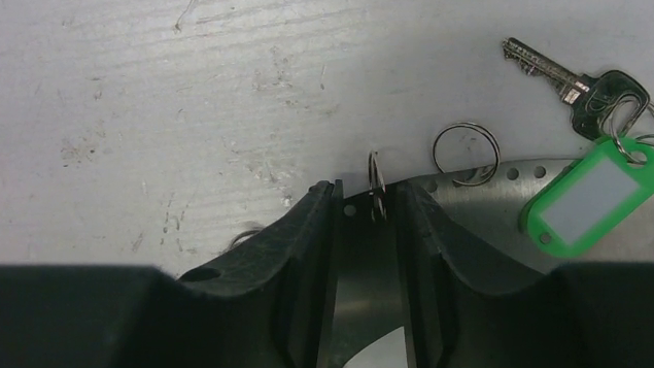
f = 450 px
Could you tell me how long the green tag is in the real world? Use m. A rough figure will do. Answer in a sentence. -> End to end, the green tag spans about 0.05 metres.
I need the width of the green tag. Use m. A rough figure will do. Answer in a sentence. -> The span of the green tag from edge to edge is 0.02 metres.
please estimate depth for the tiny metal key
Use m. A rough figure will do. Answer in a sentence. -> In camera coordinates, the tiny metal key has a depth of 0.15 metres.
